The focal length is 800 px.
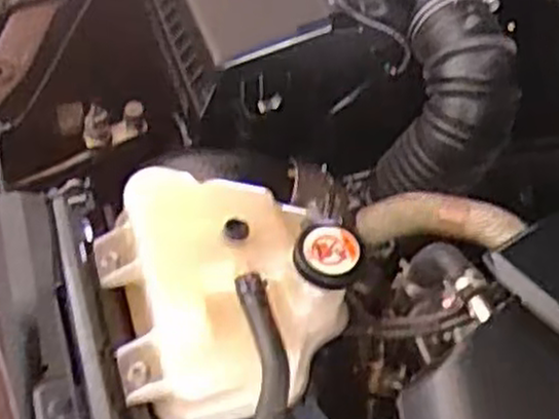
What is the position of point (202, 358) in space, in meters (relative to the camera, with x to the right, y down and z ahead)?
(-0.050, 0.097, 0.530)

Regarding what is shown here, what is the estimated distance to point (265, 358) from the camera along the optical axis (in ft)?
1.724

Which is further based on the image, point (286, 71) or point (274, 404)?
point (286, 71)

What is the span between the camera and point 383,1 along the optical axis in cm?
72.2

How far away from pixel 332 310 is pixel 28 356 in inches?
8.43

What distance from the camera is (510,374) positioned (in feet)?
1.666

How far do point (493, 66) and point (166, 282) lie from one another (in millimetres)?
356

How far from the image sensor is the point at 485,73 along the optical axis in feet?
2.336

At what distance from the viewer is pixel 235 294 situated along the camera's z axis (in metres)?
0.560

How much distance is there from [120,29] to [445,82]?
351 mm

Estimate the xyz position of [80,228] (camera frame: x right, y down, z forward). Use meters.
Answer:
(-0.148, 0.014, 0.593)

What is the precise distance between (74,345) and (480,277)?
0.921ft

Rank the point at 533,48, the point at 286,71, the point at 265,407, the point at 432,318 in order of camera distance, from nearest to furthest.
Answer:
1. the point at 265,407
2. the point at 432,318
3. the point at 286,71
4. the point at 533,48

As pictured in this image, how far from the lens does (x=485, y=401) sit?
1.675ft

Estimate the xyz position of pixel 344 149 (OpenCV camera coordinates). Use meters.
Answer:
(0.064, -0.059, 0.780)

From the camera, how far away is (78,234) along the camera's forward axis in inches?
23.34

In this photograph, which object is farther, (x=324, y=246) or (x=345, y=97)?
(x=345, y=97)

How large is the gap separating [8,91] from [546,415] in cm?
50.1

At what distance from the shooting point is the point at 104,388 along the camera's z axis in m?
0.523

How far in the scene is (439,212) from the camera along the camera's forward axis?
0.628m

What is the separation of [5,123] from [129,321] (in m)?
0.232

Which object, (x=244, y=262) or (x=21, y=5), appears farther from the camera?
(x=21, y=5)

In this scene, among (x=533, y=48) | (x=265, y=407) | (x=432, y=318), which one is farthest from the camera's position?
(x=533, y=48)
